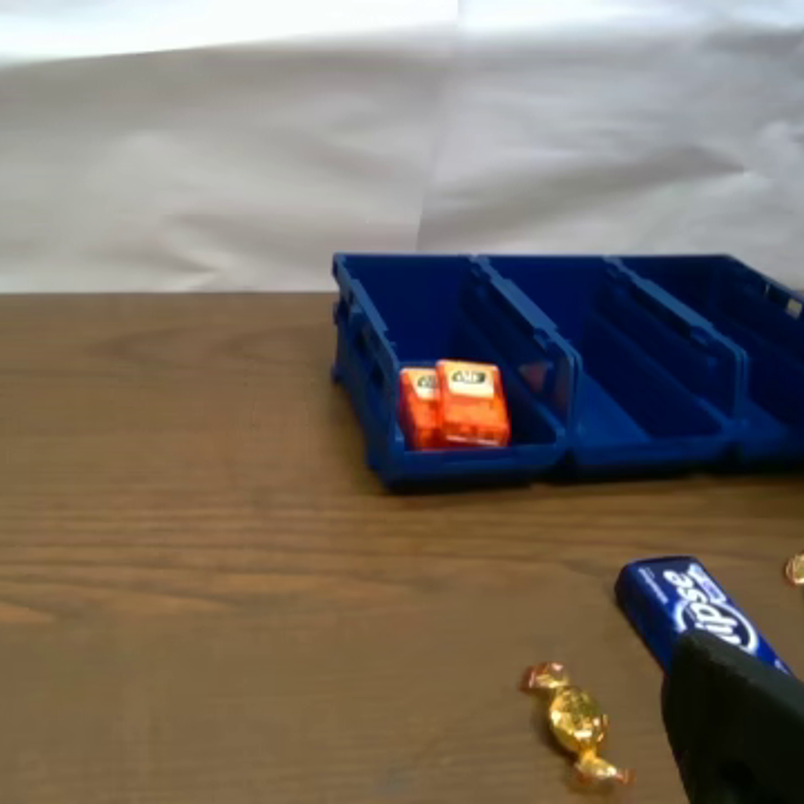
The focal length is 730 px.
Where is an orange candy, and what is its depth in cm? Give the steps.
Pixel: (472, 387)
Endpoints: (438, 405), (503, 401)
Apparent size = √((503 - 438)² + (405 - 401)²) = 65 px
Real size ≈ 3.6 cm
Distance = focal length × real size / apparent size = 730 × 3.6 / 65 = 40.4 cm
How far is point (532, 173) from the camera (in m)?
0.588
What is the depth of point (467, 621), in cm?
32.2
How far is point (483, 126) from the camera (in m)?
0.561
